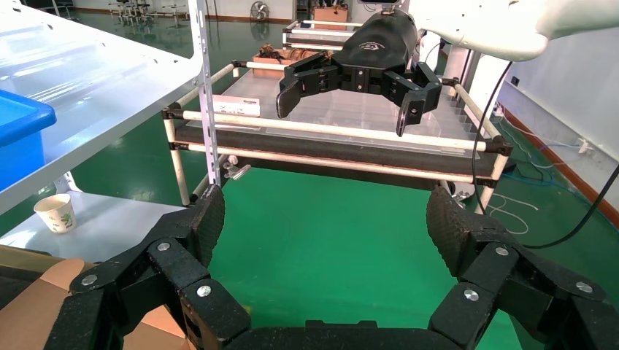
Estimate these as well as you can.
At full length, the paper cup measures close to 9cm.
